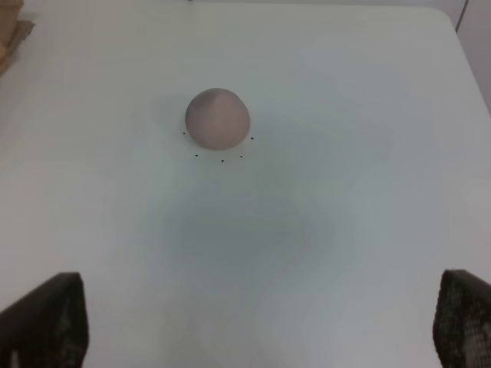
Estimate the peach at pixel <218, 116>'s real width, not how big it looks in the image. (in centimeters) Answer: I'd put it at 6.8 centimeters.
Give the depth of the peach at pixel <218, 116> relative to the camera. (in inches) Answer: It's 18.1 inches away.
